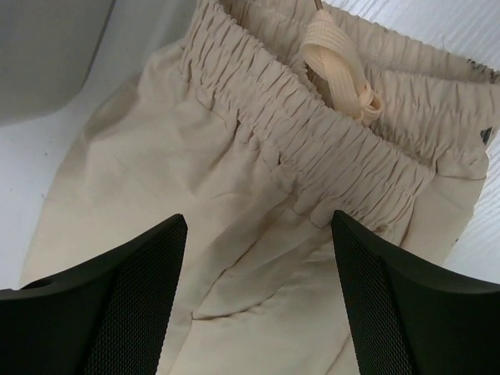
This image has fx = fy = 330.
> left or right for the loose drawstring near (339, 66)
Should be right.
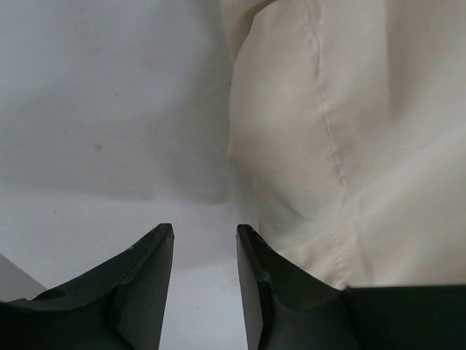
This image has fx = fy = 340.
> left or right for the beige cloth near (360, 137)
Should be right.
